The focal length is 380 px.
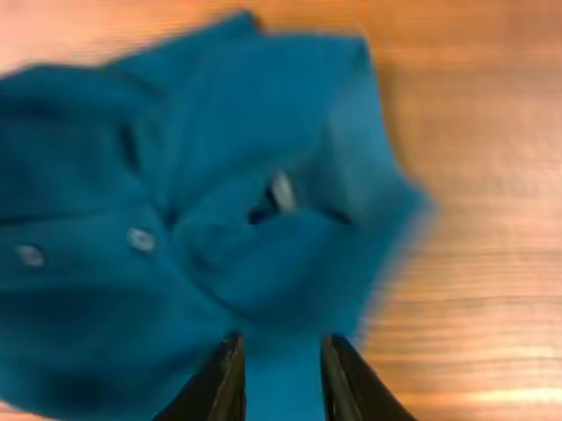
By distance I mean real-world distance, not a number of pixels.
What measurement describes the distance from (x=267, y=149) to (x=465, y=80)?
0.137 metres

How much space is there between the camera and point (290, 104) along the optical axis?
9.48 inches

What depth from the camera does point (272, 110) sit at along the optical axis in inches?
9.57

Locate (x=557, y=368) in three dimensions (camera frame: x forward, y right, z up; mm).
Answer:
(254, 191, -109)

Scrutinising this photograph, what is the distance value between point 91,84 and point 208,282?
15.5 centimetres

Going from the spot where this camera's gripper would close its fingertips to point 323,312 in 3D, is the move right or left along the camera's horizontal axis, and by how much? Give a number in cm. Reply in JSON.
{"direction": "right", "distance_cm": 2.7}

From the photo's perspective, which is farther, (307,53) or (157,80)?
(157,80)

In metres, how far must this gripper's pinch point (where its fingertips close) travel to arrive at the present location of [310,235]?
0.164

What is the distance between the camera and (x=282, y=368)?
10.06 inches

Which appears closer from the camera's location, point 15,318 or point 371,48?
point 371,48

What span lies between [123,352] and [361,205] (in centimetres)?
19.5

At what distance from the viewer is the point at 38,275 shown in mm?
271

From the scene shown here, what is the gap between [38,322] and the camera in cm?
27.2

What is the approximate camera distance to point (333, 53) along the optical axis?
9.09 inches

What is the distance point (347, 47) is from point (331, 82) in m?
0.022

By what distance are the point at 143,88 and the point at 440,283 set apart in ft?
0.788

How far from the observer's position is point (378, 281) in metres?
0.258

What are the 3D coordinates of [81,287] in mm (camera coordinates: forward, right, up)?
(271, -141, -54)

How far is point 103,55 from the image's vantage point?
262mm

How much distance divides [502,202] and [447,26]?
0.399 ft

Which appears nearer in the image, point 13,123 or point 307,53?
point 307,53

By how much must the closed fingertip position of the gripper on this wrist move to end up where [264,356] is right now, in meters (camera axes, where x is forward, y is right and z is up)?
(0.161, -0.014, -0.064)

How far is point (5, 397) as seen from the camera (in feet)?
0.899

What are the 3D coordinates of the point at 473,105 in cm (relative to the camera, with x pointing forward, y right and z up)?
(24.4, 12.7, 6.9)

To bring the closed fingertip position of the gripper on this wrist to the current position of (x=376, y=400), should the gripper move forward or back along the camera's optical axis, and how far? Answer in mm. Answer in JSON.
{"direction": "back", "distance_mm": 35}
